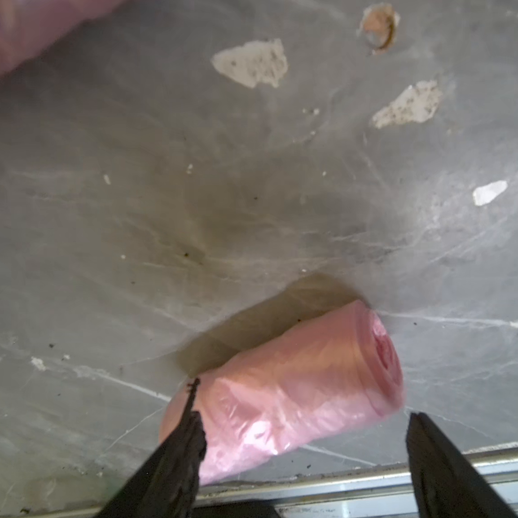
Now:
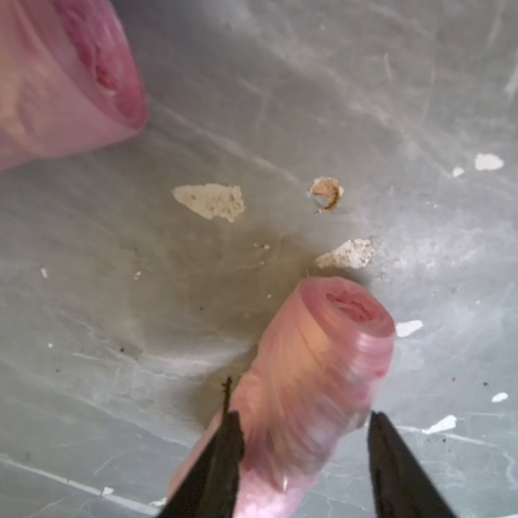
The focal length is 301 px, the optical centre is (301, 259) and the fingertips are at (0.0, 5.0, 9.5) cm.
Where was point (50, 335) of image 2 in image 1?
[121, 246]
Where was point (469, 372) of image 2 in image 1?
out of view
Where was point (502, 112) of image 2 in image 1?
out of view
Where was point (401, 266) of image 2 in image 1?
[477, 110]
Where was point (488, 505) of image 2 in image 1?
out of view
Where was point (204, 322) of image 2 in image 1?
[260, 214]
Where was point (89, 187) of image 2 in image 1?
[132, 73]
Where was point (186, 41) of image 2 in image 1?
out of view
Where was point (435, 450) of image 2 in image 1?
out of view
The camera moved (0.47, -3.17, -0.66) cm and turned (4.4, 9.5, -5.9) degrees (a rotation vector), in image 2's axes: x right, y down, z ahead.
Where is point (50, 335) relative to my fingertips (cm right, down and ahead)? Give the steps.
Match in image 1: (121, 246)
Lens distortion: small
Without the rotation = (121, 246) rotated by (-4.4, -9.5, 5.9) degrees = (47, 245)
Disparity in y = 245 - 335 = -90 px
Pixels from centre = 245 - 259 = -14 px
Depth = (focal length × move down - pixels from centre × move ahead) / disparity = (301 × (-3.17) - (-14) × (-0.66)) / (-90) = (-954.17 - 9.24) / (-90) = -963.41 / (-90) = 10.7 cm
Right of the camera ≈ -8.9 cm
Down from the camera ≈ 2.5 cm
From the fingertips = (right, down, depth) - fingertips = (-8.9, 2.5, 10.7) - (0.0, 5.0, 9.5) = (-8.9, -2.5, 1.2) cm
Is that point where the fingertips would close? no
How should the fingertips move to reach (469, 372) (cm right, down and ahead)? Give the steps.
Match in image 1: out of view, so can't triangulate
Estimated depth ≈ 12.5 cm
Right of the camera ≈ 7.0 cm
Down from the camera ≈ 4.4 cm
From the fingertips = (right, down, depth) - fingertips = (7.0, 4.4, 12.5) - (0.0, 5.0, 9.5) = (7.0, -0.6, 3.0) cm
Is that point where the fingertips would close? no
